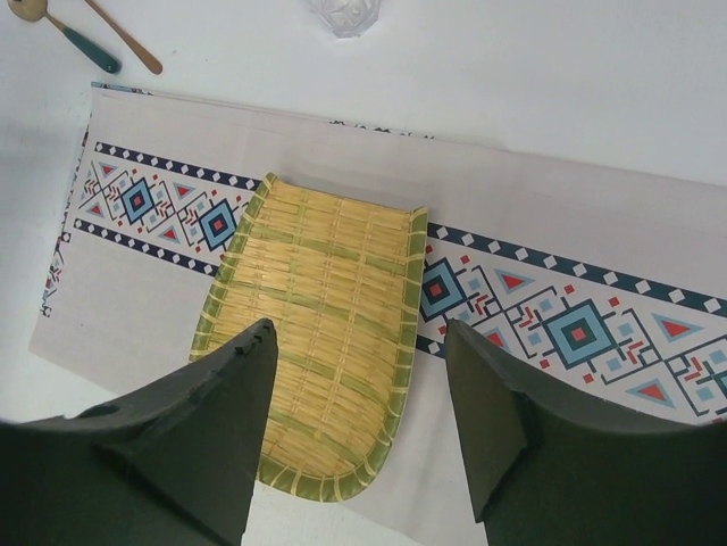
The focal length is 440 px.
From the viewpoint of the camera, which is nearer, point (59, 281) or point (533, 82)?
point (533, 82)

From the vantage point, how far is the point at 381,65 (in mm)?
334

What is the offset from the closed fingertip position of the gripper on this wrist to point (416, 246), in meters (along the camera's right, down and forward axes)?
(0.034, -0.037, 0.137)

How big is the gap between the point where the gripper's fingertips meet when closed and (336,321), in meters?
0.176

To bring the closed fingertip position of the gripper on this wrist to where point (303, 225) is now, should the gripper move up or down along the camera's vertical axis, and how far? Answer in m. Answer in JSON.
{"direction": "up", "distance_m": 0.054}

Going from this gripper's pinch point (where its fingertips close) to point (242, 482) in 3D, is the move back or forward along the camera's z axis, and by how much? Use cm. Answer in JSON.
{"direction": "back", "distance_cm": 4.3}

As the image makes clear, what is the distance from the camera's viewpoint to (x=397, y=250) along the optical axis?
295 mm

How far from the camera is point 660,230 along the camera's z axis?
26.7 centimetres

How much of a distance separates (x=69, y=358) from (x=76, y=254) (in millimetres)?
102

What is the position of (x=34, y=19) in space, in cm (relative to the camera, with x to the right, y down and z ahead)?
(-35.5, -27.4, 47.1)

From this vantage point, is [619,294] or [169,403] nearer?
[169,403]

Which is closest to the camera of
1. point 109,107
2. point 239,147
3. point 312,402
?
point 312,402

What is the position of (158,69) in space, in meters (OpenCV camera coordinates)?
(-0.193, -0.192, 0.408)

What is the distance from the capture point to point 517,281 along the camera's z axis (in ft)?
0.958

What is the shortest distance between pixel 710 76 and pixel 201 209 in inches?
14.73

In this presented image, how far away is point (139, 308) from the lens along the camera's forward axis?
401 millimetres

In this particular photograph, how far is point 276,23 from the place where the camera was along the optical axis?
0.368 m

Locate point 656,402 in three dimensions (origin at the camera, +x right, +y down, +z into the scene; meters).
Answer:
(0.174, 0.075, 0.262)

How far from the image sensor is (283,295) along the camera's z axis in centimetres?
33.6

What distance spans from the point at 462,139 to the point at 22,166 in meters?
0.463

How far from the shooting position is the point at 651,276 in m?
0.267

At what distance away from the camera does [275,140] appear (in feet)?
1.183

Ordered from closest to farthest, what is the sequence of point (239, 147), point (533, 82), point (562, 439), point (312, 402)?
point (562, 439), point (533, 82), point (312, 402), point (239, 147)

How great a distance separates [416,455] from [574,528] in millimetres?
260

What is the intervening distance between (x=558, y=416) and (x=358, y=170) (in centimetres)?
28.7

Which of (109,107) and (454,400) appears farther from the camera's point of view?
(109,107)

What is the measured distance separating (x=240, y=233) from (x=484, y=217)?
0.580ft
